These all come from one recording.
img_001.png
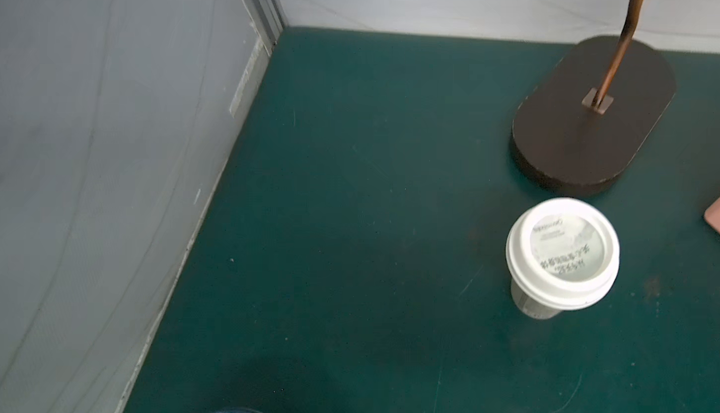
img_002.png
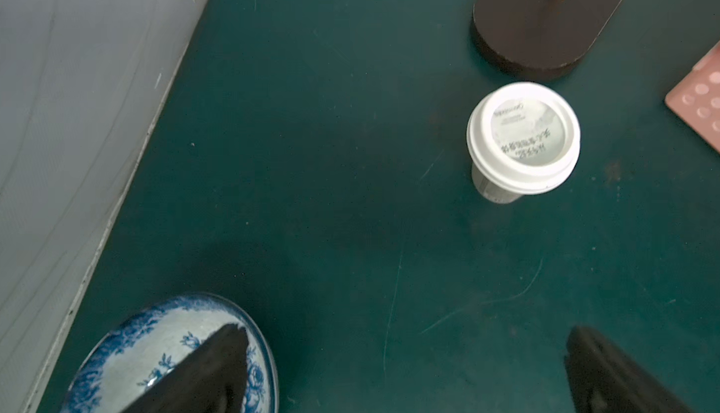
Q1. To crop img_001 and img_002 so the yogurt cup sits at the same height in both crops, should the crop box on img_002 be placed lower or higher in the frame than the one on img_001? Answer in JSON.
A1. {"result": "higher"}

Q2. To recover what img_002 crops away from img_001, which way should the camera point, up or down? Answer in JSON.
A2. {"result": "up"}

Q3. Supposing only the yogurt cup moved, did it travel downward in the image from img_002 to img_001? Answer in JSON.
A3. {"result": "yes"}

